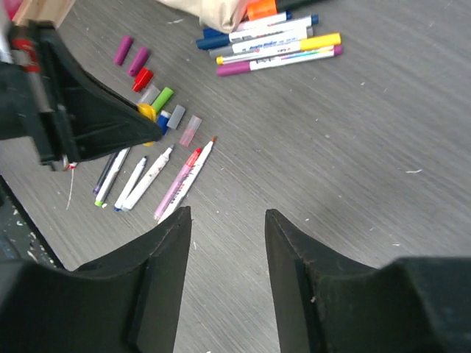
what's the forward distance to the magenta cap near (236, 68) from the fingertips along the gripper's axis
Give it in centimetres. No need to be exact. ~24 centimetres
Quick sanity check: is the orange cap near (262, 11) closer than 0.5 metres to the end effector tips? yes
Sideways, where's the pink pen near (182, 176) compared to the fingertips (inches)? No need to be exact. left 2 inches
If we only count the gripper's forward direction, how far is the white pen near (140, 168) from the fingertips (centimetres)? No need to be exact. ~17 centimetres
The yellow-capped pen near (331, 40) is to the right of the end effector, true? yes
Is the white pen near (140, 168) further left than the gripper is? yes
